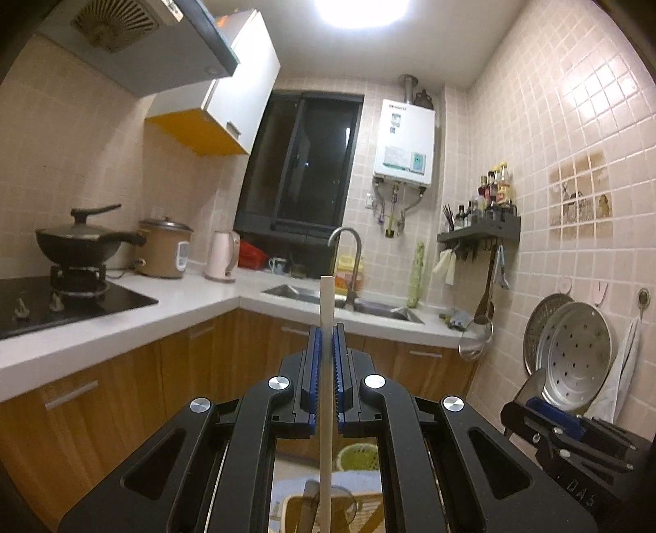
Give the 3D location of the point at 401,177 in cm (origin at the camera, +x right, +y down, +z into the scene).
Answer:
(41.1, -53.1, 130.9)

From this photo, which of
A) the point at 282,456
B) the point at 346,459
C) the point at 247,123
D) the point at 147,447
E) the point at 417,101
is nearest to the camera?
the point at 147,447

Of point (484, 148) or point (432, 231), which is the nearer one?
point (484, 148)

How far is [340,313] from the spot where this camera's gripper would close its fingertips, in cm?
85.2

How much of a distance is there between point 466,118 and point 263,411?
1790mm

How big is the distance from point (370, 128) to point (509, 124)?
900 millimetres

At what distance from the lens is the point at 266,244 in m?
1.587

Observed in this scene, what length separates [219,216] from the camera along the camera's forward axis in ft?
4.480

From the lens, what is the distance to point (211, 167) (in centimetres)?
128.5

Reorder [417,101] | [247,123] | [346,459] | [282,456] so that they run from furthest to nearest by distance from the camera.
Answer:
[417,101] → [247,123] → [282,456] → [346,459]

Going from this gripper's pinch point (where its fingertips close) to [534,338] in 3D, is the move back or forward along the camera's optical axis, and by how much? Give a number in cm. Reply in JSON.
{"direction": "forward", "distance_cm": 43.6}

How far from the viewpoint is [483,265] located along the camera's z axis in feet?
3.325

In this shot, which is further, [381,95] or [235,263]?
[381,95]

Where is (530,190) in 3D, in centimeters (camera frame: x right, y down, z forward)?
(75.3, -30.1, 67.6)

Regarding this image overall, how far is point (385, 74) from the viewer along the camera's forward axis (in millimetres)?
1334

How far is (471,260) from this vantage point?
113.4 cm

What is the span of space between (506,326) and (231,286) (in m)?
1.146

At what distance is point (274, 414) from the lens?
67 millimetres

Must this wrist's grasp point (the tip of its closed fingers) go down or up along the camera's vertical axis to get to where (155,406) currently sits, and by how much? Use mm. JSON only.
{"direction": "down", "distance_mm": 327}

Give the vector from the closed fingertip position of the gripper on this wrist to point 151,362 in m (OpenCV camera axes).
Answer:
(-0.434, 0.188, 0.349)

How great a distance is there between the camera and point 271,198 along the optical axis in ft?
5.215

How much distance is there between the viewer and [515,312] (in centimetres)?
71.7

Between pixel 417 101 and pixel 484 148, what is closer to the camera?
pixel 484 148

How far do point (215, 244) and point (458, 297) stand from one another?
4.140ft

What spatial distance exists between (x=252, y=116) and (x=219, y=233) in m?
0.667

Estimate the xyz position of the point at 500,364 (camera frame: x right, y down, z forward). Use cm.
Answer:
(64.2, 34.4, 73.3)

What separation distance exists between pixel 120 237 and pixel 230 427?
55.4 cm
